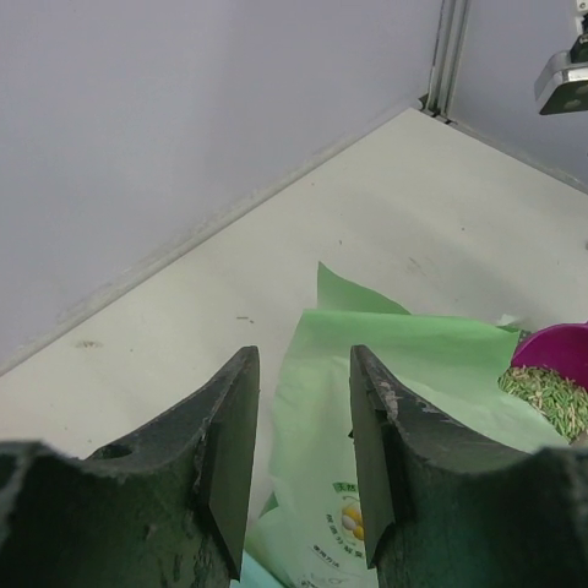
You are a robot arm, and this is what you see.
the scoop left-right relation to gripper: Right.
approach-axis distance from fingertips to the scoop: 3 inches.
